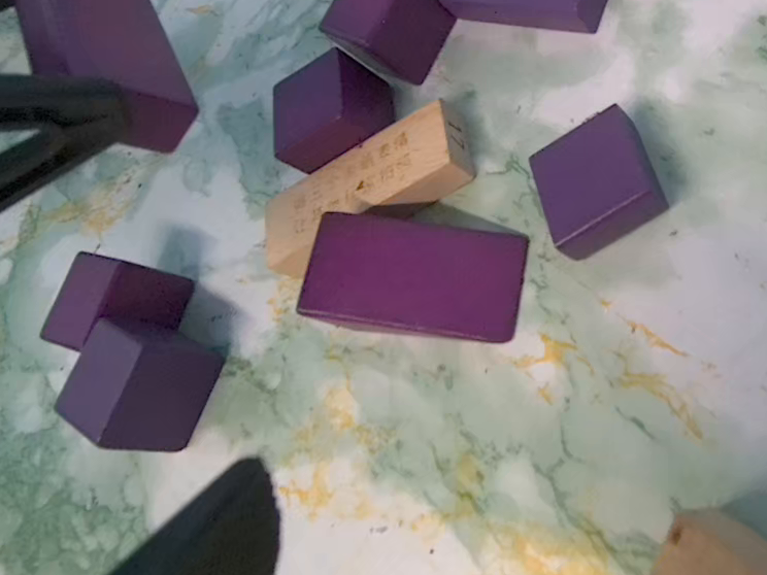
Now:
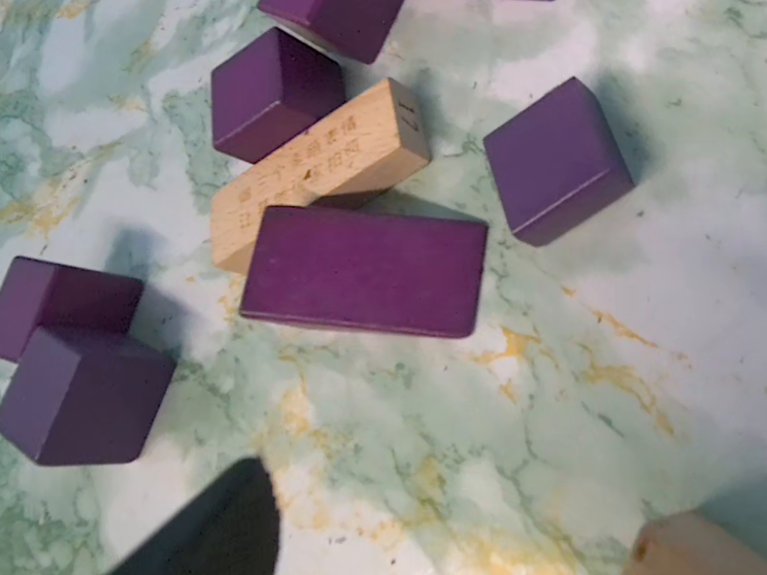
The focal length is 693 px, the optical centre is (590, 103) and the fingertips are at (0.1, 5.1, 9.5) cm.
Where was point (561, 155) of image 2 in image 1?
[601, 176]
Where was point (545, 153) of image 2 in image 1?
[586, 173]
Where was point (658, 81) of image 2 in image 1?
[692, 111]
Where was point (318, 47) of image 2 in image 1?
[371, 68]
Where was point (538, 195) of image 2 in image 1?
[579, 212]
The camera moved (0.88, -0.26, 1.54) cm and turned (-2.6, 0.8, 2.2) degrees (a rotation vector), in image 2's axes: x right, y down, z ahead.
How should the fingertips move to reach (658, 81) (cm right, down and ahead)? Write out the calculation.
Same point in image 1: (692, 111)
Lens distortion: small
Corrected for the turn = (692, 111) rotated by (2.6, -0.8, -2.2) degrees = (682, 76)
Parallax in x = 682 − 658 = 24 px
Pixels from centre = 682 − 590 = 92 px
Depth = (focal length × move right − pixels from centre × move ahead) / parallax = (693 × 0.88 − 92 × 1.54) / 24 = (609.84 − 141.68) / 24 = 468.16 / 24 = 19.5 cm
Right of the camera = (x − centre x) × depth / focal length = (658 − 590) × 19.5 / 693 = 1.9 cm
Down from the camera = (y − centre y) × depth / focal length = (81 − 103) × 19.5 / 693 = -0.6 cm
Offset = (right, down, depth) − fingertips = (1.9, -0.6, 19.5) − (0.1, 5.1, 9.5) = (1.8, -5.7, 10.0) cm
Between the fingers? no
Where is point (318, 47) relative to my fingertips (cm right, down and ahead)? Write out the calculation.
Same point in image 1: (371, 68)
Lens distortion: small
Corrected for the turn = (371, 68) rotated by (2.6, -0.8, -2.2) degrees = (358, 45)
Parallax in x = 358 − 318 = 40 px
Pixels from centre = 358 − 590 = -232 px
Depth = (focal length × move right − pixels from centre × move ahead) / parallax = (693 × 0.88 − (-232) × 1.54) / 40 = (609.84 − (-357.28)) / 40 = 967.12 / 40 = 24.2 cm
Right of the camera ≈ -9.6 cm
Down from the camera ≈ -1.8 cm
Offset = (right, down, depth) − fingertips = (-9.6, -1.8, 24.2) − (0.1, 5.1, 9.5) = (-9.7, -6.9, 14.7) cm
Between the fingers? no
